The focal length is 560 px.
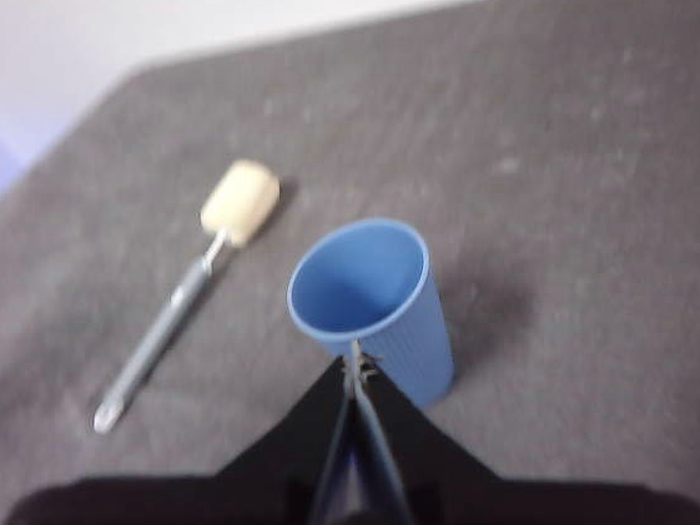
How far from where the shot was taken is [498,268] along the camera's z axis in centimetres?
40.6

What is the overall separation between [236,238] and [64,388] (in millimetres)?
199

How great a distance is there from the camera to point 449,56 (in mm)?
616

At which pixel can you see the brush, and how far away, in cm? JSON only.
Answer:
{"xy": [189, 296], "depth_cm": 51.2}

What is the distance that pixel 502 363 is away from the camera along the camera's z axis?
357 millimetres

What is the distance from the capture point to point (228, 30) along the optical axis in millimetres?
855

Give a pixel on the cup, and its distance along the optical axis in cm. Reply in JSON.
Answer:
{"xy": [372, 304], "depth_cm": 37.5}

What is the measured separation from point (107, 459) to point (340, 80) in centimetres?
47.7

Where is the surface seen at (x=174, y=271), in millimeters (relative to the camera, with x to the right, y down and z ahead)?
(-173, 9, 556)

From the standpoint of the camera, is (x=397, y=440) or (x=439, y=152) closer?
(x=397, y=440)

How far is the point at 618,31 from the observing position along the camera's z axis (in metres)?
0.529

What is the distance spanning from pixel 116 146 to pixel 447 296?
590 millimetres

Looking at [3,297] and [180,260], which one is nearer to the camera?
[180,260]

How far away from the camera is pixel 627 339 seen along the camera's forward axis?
33.6 cm

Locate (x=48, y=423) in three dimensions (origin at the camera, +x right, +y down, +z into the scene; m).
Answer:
(-0.255, 0.136, 0.481)

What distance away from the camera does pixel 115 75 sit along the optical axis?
98.8 centimetres

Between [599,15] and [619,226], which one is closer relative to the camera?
[619,226]

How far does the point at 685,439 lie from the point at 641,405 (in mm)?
26

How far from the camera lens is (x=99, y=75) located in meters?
0.996
